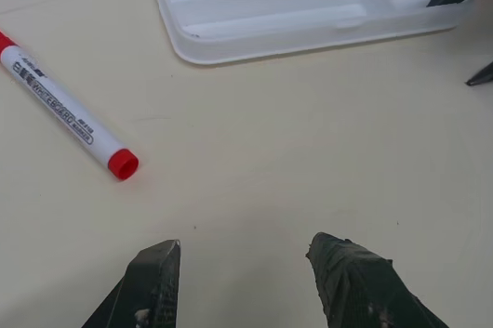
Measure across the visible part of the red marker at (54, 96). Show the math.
Real size ≈ 1.2 cm
Edges: (45, 106), (62, 89)
Size in pixels = sqrt((62 - 45)^2 + (106 - 89)^2) = 24 px
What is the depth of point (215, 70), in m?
0.206
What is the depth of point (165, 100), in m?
0.193
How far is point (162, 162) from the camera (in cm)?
17.5
